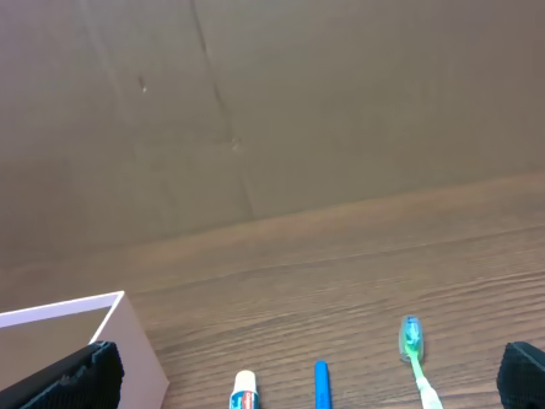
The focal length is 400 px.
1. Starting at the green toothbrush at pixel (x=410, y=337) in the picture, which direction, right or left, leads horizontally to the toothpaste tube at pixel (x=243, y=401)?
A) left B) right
A
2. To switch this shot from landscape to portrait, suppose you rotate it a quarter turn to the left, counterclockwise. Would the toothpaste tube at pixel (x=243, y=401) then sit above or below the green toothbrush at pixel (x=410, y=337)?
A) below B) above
A
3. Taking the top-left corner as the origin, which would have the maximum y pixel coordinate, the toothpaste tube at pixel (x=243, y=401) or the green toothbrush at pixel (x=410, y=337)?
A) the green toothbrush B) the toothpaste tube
B
